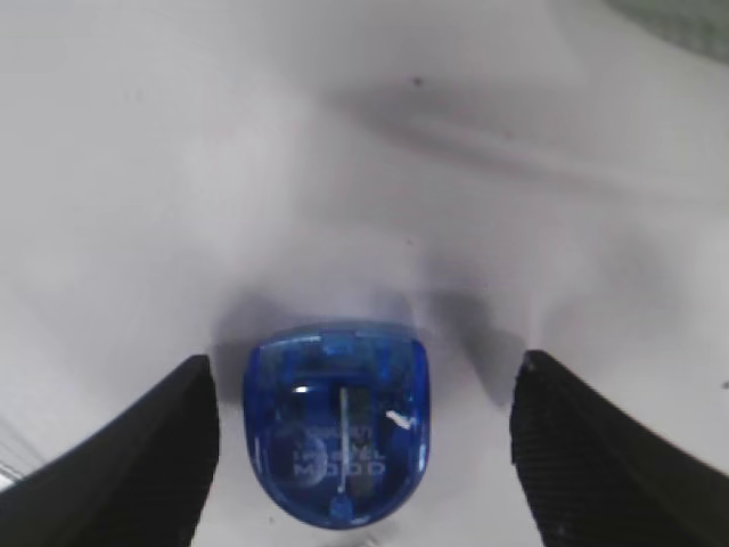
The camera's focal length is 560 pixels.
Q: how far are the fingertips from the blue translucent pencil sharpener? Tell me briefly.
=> 0.6 inches away.
